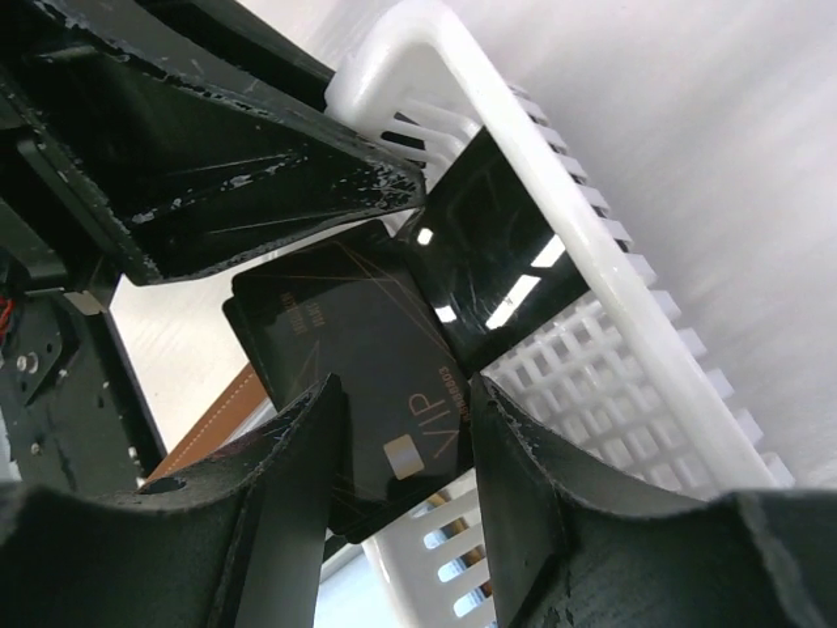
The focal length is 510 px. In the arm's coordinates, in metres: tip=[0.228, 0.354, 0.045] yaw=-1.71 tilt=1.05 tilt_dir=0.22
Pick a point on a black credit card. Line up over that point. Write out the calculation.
Black credit card: pixel (366, 353)
Where the gripper would land: (405, 387)
Error right in the picture: about -0.006 m
Error up in the picture: about 0.010 m
Picture right, in the arm's axes = (cos(yaw), sin(yaw)) = (cos(-1.71), sin(-1.71)) = (-0.139, -0.990)
Picture up, in the arm's axes = (-sin(yaw), cos(yaw)) = (0.990, -0.139)
Move = error right * picture right + error up * picture up = -0.006 * (-0.139, -0.990) + 0.010 * (0.990, -0.139) = (0.011, 0.005) m
New position = tip + move = (0.228, 0.354) + (0.011, 0.005) = (0.239, 0.359) m
Length of the move = sqrt(0.011^2 + 0.005^2) = 0.012 m
Lined up before the move (within 0.02 m)? 0.012 < 0.02, so yes
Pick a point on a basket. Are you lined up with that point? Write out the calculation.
Basket: pixel (525, 170)
Where the gripper would land: (405, 387)
Error right in the picture: about 0.048 m
Error up in the picture: about 0.044 m
Picture right, in the arm's axes = (cos(yaw), sin(yaw)) = (cos(-1.71), sin(-1.71)) = (-0.139, -0.990)
Picture up, in the arm's axes = (-sin(yaw), cos(yaw)) = (0.990, -0.139)
Move = error right * picture right + error up * picture up = 0.048 * (-0.139, -0.990) + 0.044 * (0.990, -0.139) = (0.037, -0.054) m
New position = tip + move = (0.228, 0.354) + (0.037, -0.054) = (0.265, 0.300) m
Length of the move = sqrt(0.037^2 + (-0.054)^2) = 0.065 m
Lined up (within 0.02 m)? 0.065 >= 0.02, so no
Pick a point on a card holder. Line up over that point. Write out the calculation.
Card holder: pixel (216, 420)
Where the gripper would land: (405, 387)
Error right in the picture: about -0.075 m
Error up in the picture: about -0.015 m
Picture right, in the arm's axes = (cos(yaw), sin(yaw)) = (cos(-1.71), sin(-1.71)) = (-0.139, -0.990)
Picture up, in the arm's axes = (-sin(yaw), cos(yaw)) = (0.990, -0.139)
Move = error right * picture right + error up * picture up = -0.075 * (-0.139, -0.990) + (-0.015) * (0.990, -0.139) = (-0.004, 0.076) m
New position = tip + move = (0.228, 0.354) + (-0.004, 0.076) = (0.224, 0.430) m
Length of the move = sqrt((-0.004)^2 + 0.076^2) = 0.076 m
Lined up before the move (within 0.02 m)? 0.076 >= 0.02, so no
